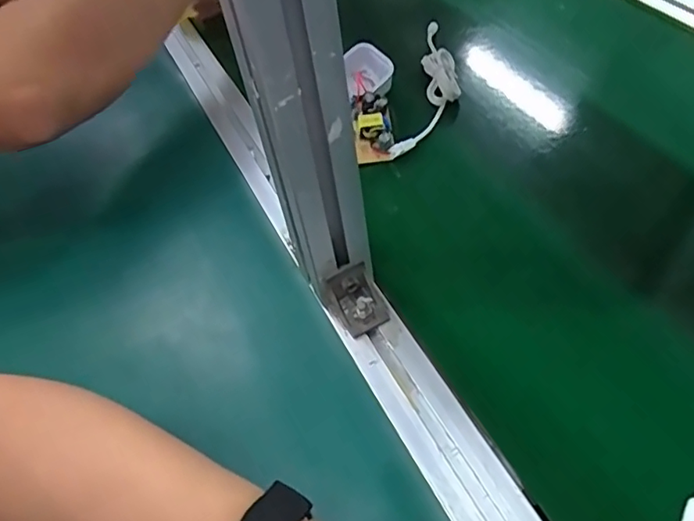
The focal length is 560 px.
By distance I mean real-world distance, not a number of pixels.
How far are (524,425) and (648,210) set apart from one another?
0.204 m

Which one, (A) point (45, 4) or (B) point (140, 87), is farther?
(B) point (140, 87)

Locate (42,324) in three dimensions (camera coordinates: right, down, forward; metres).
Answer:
(-0.271, 0.057, 0.499)

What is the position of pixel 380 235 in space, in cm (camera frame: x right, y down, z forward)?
(2.4, -1.8, 41.3)

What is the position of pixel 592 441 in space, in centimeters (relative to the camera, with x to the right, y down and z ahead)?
(19.8, 14.6, 45.3)

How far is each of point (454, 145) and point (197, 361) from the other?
0.273m

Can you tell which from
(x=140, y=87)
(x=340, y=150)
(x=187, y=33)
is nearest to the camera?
(x=340, y=150)

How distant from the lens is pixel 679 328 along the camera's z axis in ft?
1.487

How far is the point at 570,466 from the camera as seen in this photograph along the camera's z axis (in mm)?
453

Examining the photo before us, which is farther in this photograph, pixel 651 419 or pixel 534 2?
pixel 534 2

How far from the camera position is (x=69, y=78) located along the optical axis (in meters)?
0.445

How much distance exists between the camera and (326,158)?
0.291m

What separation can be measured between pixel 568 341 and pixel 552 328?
0.018 metres

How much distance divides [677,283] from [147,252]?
0.444 metres

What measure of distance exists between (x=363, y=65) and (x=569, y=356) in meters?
0.310

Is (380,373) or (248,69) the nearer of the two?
(248,69)

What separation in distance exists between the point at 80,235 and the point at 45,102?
4.28 inches

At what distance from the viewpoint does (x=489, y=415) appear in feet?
1.463

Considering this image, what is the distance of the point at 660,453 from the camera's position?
0.446 metres

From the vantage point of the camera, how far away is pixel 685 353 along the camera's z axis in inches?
17.79

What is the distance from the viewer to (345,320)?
36.8 cm

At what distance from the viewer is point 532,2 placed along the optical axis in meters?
0.628

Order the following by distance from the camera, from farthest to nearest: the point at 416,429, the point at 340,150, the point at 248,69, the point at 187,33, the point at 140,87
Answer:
the point at 187,33
the point at 140,87
the point at 416,429
the point at 340,150
the point at 248,69
